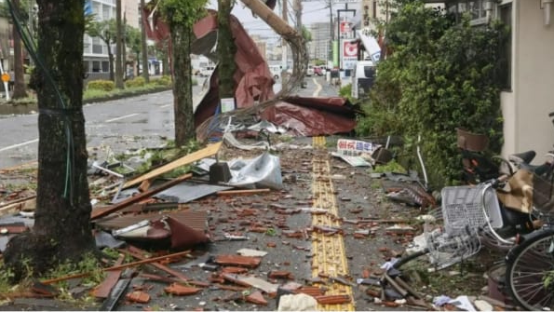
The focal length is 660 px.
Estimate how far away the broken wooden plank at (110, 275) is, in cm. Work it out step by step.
Edge pixels: (125, 255), (93, 296)
Actual span: about 42.6 cm
Span in pixels = sqrt((125 - 93)^2 + (296 - 255)^2) = 52 px
Depth = focal length * actual span / span in pixels = 660 * 42.6 / 52 = 540.7 cm
